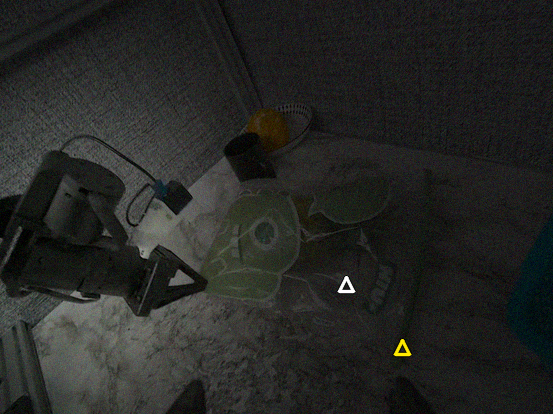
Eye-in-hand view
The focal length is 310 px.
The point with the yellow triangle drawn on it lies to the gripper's right.
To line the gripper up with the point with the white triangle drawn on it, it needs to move 5.9 centimetres to the right.
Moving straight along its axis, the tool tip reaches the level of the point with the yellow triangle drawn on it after 20.3 centimetres.
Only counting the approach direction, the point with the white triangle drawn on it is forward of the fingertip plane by 26.9 centimetres.
